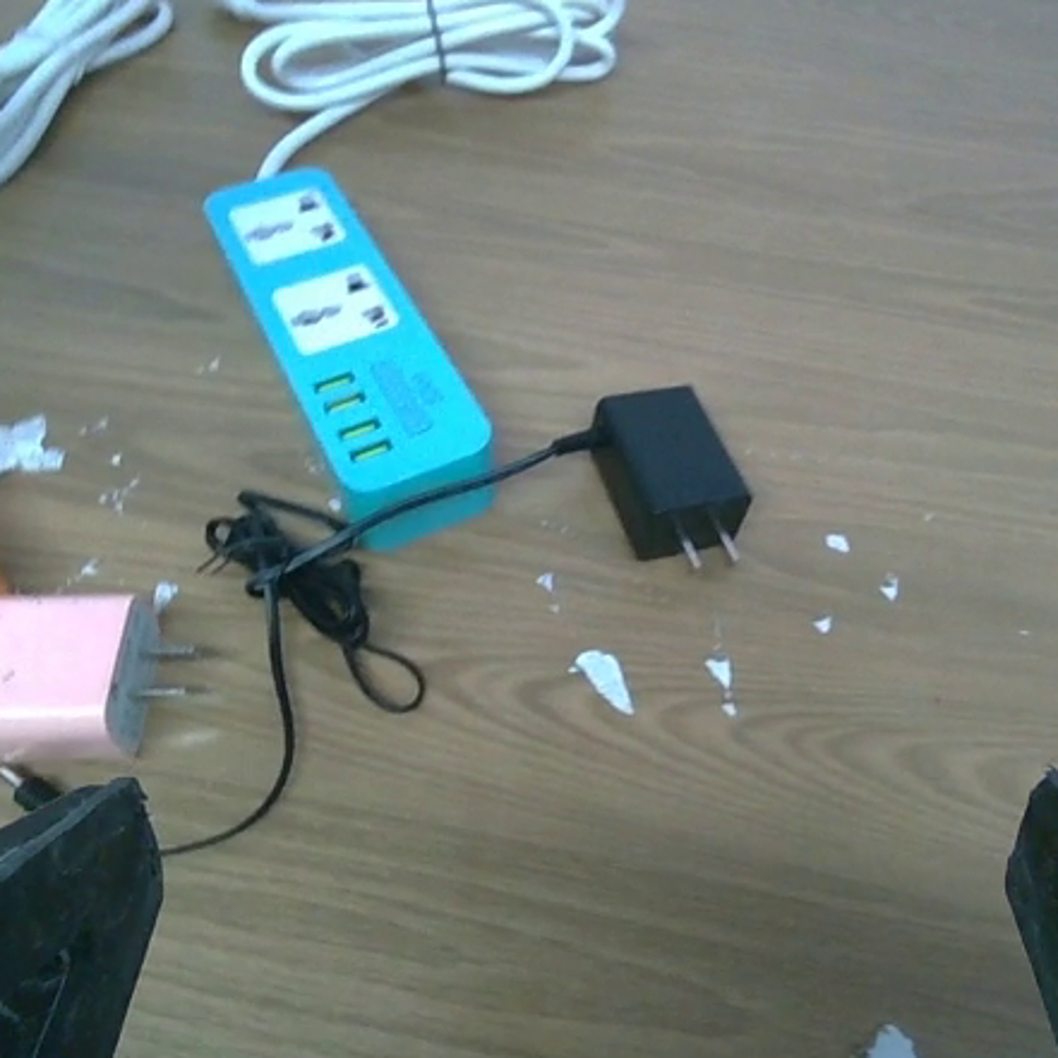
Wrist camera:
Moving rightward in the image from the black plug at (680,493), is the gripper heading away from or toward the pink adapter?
away from
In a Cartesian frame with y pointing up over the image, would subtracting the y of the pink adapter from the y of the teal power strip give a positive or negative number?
positive
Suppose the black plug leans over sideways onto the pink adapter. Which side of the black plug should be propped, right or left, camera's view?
left
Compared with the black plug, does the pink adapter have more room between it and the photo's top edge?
yes
